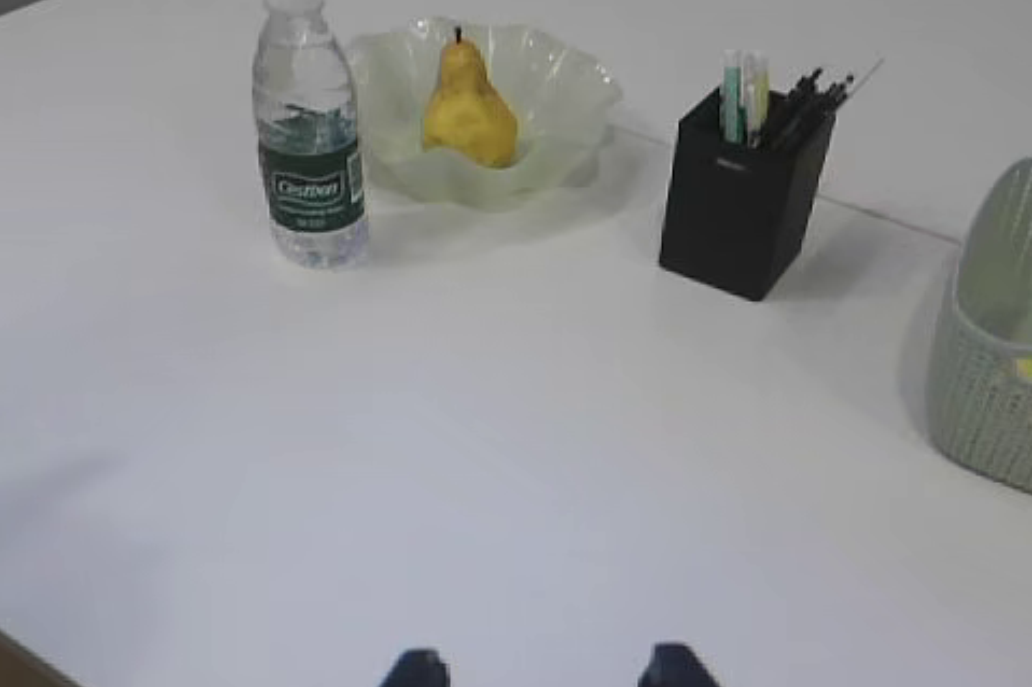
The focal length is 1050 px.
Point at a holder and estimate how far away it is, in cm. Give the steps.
Position in the image: (740, 207)
Edges: (671, 180), (808, 211)
Apparent size = √((808 - 671)² + (211 - 180)²) = 140 px
Actual size ≈ 8.7 cm
Depth = focal length × actual size / apparent size = 1050 × 8.7 / 140 = 65.2 cm
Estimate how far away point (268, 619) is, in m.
0.481
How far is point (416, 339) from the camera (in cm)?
62.8
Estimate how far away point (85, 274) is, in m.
0.662
